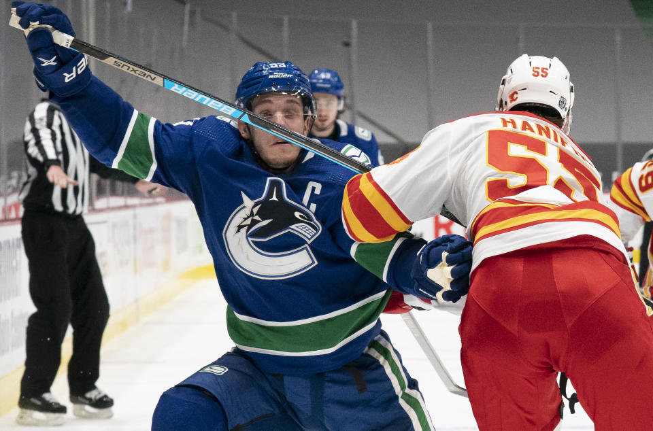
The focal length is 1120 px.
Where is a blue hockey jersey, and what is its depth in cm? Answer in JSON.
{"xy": [257, 232], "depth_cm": 364.0}
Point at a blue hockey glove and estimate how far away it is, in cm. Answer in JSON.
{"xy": [443, 268], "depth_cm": 321.9}
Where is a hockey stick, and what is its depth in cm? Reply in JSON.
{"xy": [203, 99], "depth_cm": 362.8}
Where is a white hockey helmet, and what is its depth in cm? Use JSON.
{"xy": [537, 86], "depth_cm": 345.8}
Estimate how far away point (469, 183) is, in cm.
319.9
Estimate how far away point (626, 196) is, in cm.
528.2
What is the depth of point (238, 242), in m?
3.647
